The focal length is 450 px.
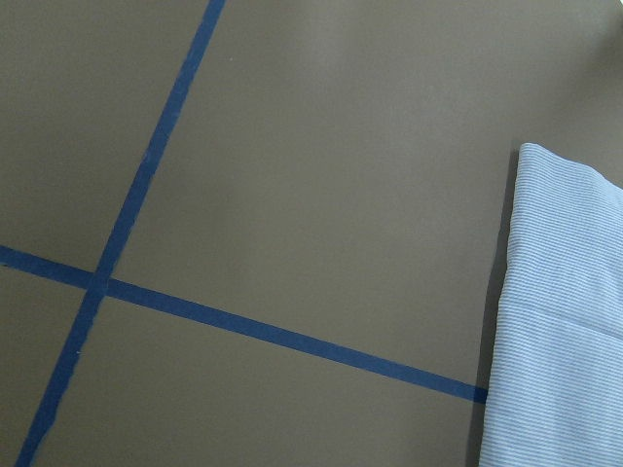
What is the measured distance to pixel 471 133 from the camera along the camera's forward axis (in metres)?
0.352

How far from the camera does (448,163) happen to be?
1.111 feet

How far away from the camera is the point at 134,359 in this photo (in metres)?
0.250

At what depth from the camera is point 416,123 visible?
1.114ft

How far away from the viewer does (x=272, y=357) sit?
27.1cm

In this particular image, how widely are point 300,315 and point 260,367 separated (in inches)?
1.53

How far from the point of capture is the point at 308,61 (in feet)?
1.068

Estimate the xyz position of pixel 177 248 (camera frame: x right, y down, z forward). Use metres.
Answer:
(-0.080, 0.007, 0.270)

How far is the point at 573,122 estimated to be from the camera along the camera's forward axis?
386mm

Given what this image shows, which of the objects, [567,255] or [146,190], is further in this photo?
[567,255]

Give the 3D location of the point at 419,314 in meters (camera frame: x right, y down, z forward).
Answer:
(0.072, 0.053, 0.304)

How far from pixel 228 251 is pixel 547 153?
0.265 m

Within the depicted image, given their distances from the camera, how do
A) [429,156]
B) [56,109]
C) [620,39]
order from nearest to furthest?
[56,109], [429,156], [620,39]

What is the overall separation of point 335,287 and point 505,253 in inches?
5.41

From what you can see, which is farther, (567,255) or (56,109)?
(567,255)

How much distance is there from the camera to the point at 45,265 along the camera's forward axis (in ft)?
0.815

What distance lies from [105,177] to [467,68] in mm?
285

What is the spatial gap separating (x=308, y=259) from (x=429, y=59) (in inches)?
7.60

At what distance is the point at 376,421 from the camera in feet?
0.916

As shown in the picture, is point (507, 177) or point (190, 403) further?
point (507, 177)

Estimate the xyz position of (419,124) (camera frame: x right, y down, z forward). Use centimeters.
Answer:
(8.0, -8.4, 34.0)

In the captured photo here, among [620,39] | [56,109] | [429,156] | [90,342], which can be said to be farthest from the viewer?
[620,39]

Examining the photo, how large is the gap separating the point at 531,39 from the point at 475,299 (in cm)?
24.2
